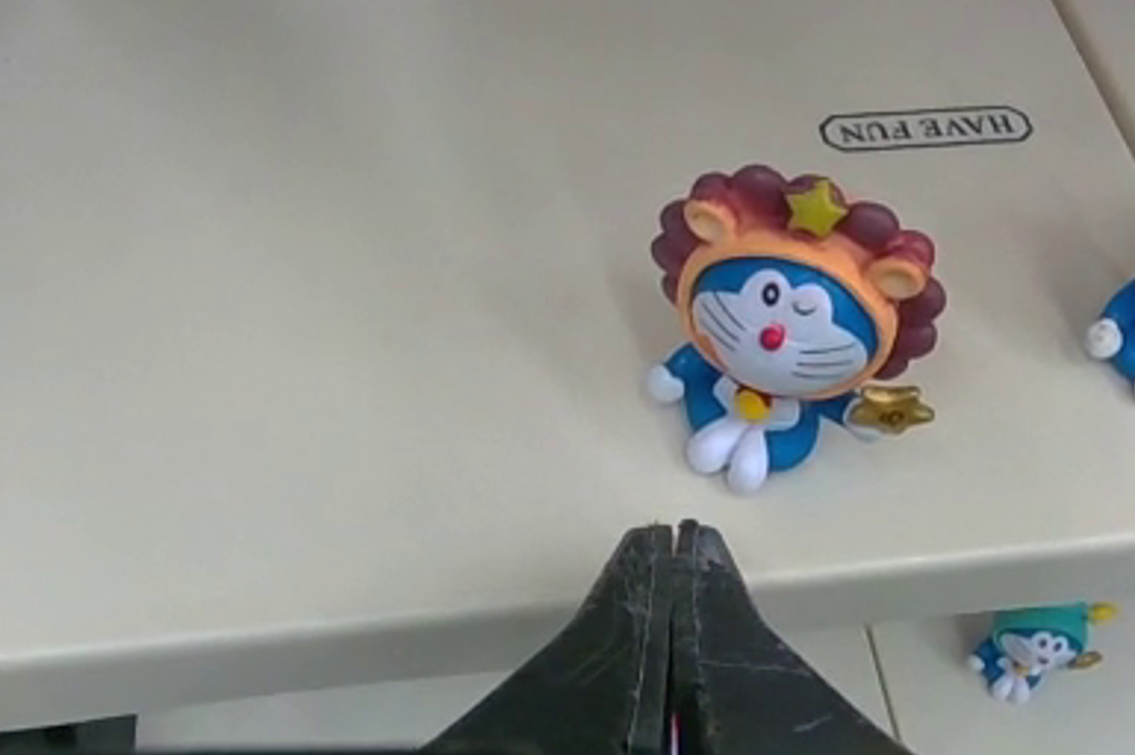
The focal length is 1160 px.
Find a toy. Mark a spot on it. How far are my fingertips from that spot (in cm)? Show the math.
Where the fingertips would meet: at (673, 557), depth ~ 14.9 cm
Toy: at (806, 296), depth ~ 14.1 cm
Forward = object depth - fingertip depth = 14.1 - 14.9 = -0.8 cm
Right of the fingertips ~ 1.6 cm
Down from the fingertips ~ -3.3 cm
Distance = sqrt(forward**2 + right**2 + down**2) = sqrt((-0.8)**2 + 1.6**2 + (-3.3)**2) = 3.8 cm
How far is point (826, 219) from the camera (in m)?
0.14
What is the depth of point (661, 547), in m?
0.14
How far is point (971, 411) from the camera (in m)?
0.18
